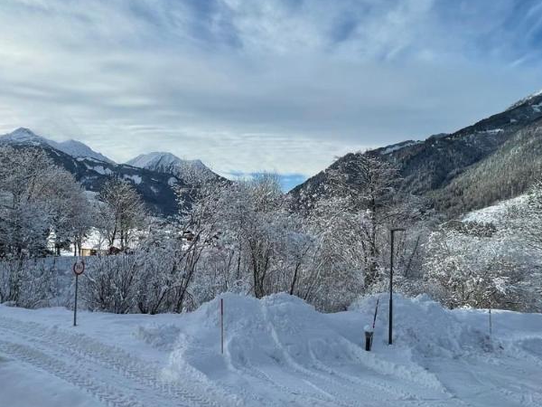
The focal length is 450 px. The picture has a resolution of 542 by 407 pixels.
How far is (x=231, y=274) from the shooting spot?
22106 millimetres

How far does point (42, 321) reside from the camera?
10783 millimetres

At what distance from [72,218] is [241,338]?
37370 millimetres

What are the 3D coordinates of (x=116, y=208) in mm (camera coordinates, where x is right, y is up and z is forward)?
(-16681, -598, 45648)

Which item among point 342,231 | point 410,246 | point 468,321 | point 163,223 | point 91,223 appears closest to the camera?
point 468,321

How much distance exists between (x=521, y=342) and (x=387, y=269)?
34.1ft

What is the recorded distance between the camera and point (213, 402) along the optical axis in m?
7.81

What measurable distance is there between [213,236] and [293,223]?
5.36 meters

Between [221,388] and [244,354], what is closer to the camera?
[221,388]

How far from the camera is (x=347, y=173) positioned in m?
27.8

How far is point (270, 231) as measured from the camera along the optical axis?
21.2m

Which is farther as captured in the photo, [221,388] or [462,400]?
[462,400]

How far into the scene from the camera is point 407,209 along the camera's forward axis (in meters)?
27.7

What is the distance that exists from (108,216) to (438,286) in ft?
109

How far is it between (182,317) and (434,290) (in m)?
18.8

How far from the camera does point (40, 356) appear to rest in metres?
8.28

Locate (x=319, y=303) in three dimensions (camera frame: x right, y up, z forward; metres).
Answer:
(2.15, -4.97, 22.80)

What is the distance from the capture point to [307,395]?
881 centimetres

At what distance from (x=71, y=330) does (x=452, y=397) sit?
8465 mm

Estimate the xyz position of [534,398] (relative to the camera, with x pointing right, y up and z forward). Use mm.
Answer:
(5456, -4216, 10852)

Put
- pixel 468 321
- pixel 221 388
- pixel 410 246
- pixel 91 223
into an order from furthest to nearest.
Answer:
pixel 91 223 > pixel 410 246 > pixel 468 321 > pixel 221 388

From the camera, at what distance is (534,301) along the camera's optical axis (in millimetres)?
28732

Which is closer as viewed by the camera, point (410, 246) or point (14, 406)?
point (14, 406)
